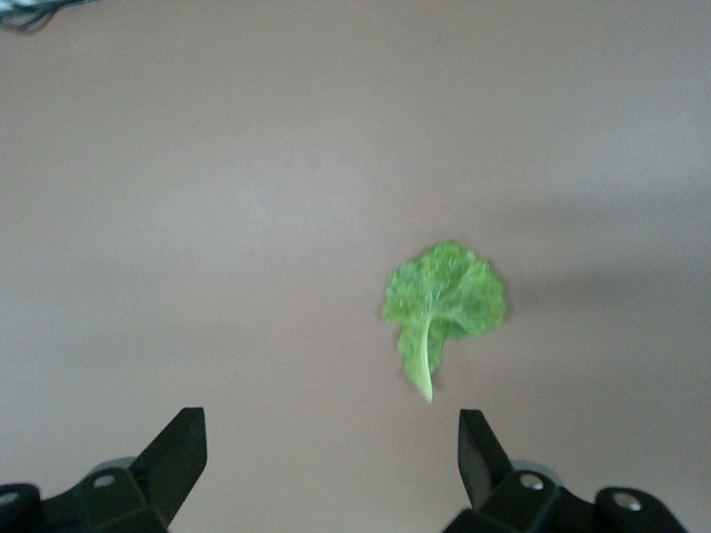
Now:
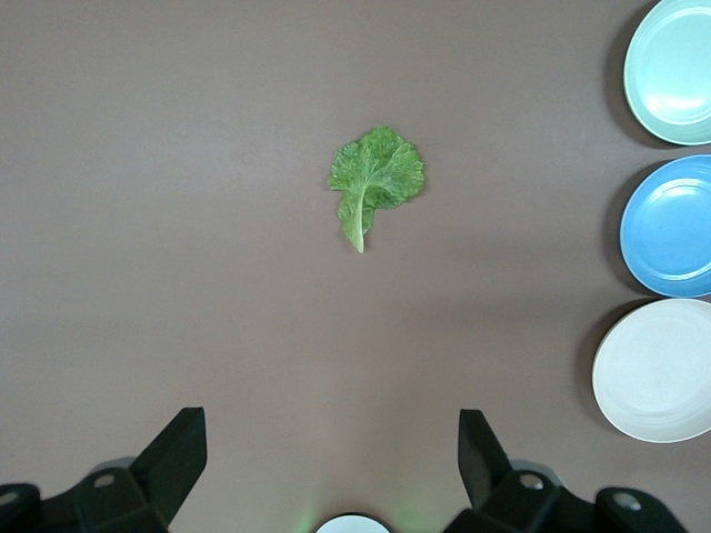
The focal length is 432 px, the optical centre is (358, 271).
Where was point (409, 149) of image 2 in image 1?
[484, 270]
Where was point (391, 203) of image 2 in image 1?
[464, 335]
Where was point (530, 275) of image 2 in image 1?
[660, 419]
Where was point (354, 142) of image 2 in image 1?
[413, 261]
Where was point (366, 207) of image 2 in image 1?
[432, 340]
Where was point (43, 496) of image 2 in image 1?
on the gripper
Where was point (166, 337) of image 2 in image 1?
[203, 490]
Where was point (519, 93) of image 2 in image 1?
[629, 186]
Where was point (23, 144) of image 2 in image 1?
[45, 283]
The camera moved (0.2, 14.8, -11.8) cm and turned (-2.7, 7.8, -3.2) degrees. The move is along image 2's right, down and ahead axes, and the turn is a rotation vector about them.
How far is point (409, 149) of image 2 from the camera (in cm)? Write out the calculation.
In image 1: (484, 270)
Lens distortion: small
With the camera's turn undone = (484, 270) rotated by (2.7, -7.8, 3.2) degrees = (423, 255)
Shift in y = 255 - 149 = 106 px
Pixels from centre = 255 - 271 = -16 px
Depth = (focal length * move down - pixels from centre * move ahead) / shift = (432 * 14.8 - (-16) * (-11.8)) / 106 = (6393.6 - 188.8) / 106 = 6204.8 / 106 = 58.5 cm
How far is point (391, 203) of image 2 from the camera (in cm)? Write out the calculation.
In image 1: (464, 335)
Lens distortion: small
With the camera's turn undone = (464, 335) rotated by (2.7, -7.8, 3.2) degrees = (400, 317)
Shift in y = 317 - 203 = 114 px
Pixels from centre = 317 - 271 = 46 px
Depth = (focal length * move down - pixels from centre * move ahead) / shift = (432 * 14.8 - 46 * (-11.8)) / 114 = (6393.6 - (-542.8)) / 114 = 6936.4 / 114 = 60.8 cm
